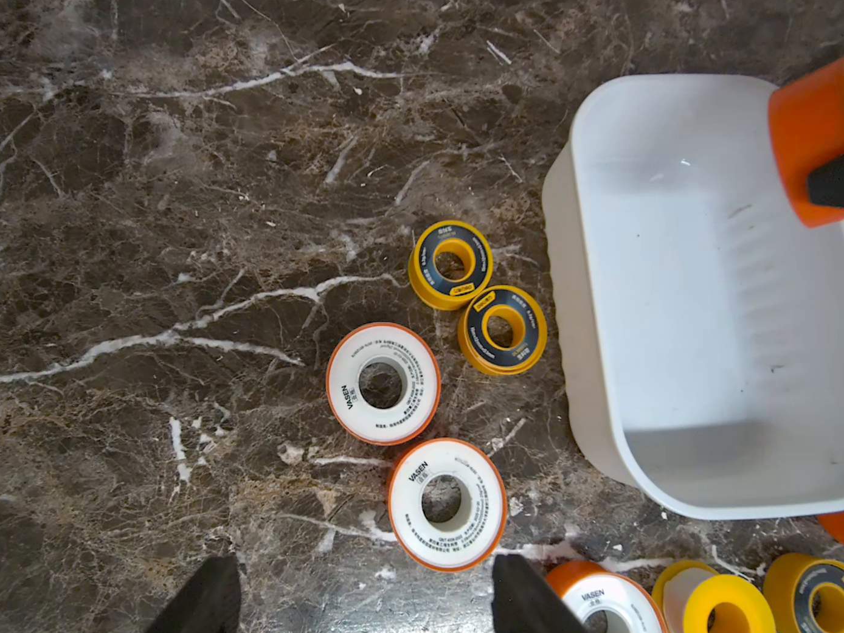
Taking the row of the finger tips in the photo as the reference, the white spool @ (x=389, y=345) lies above it.
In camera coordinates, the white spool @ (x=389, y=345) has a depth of 26.0 cm.
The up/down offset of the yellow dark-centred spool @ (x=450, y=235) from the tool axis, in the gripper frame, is 2.3 cm up.
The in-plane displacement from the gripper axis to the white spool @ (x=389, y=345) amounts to 1.7 cm right and 3.1 cm down.
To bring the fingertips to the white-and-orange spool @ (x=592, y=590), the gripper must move 13.6 cm right, 14.3 cm down and 9.1 cm forward.
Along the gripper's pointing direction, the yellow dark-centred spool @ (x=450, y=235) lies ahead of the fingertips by 22.0 cm.
